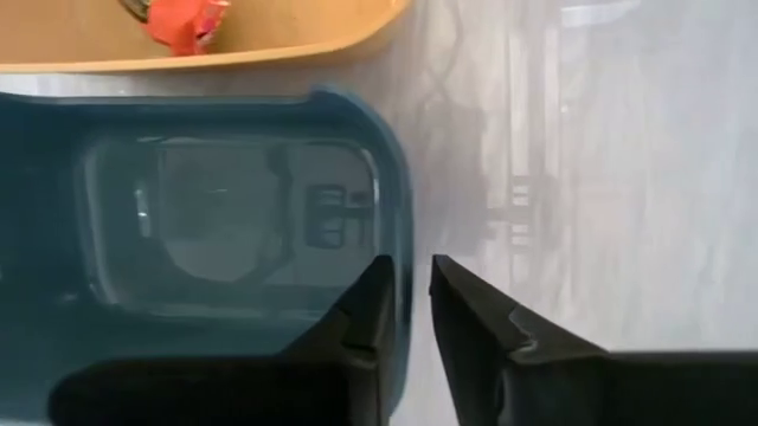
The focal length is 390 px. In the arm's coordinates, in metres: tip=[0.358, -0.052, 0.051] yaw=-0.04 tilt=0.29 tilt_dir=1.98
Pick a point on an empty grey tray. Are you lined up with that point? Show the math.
Empty grey tray: pixel (71, 343)
Spot straight below the gripper: (419, 245)
Error right in the picture ≈ -0.133 m
Error up in the picture ≈ -0.037 m
Picture right, in the arm's axes = (cos(yaw), sin(yaw)) = (cos(-0.04), sin(-0.04)) = (0.999, -0.040)
Picture up, in the arm's axes = (-sin(yaw), cos(yaw)) = (0.040, 0.999)
Move = error right · picture right + error up · picture up = -0.133 · (0.999, -0.040) + (-0.037) · (0.040, 0.999) = (-0.134, -0.032) m
Target = tip + move = (0.358, -0.052) + (-0.134, -0.032) = (0.224, -0.084) m
Distance to move = √((-0.134)² + (-0.032)²) = 0.138 m
Lined up (within 0.02 m)? 0.138 ≥ 0.02, so no
